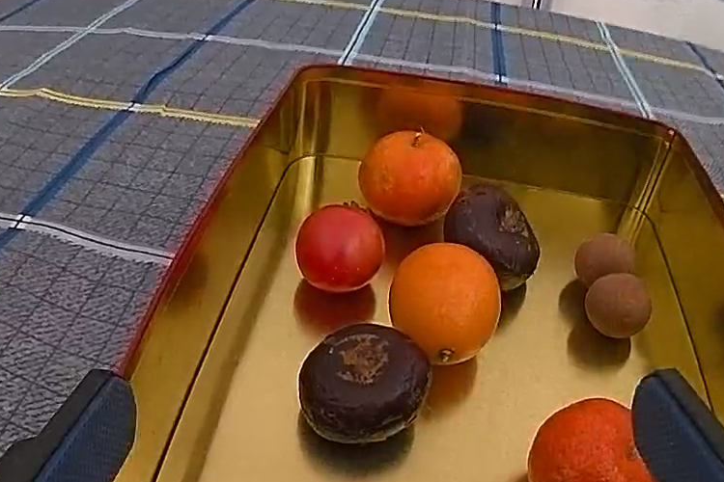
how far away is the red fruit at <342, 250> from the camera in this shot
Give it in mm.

Estimated at 196 millimeters.

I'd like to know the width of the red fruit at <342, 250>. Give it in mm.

I'd estimate 30 millimeters.

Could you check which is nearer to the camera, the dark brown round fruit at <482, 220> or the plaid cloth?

The dark brown round fruit is closer to the camera.

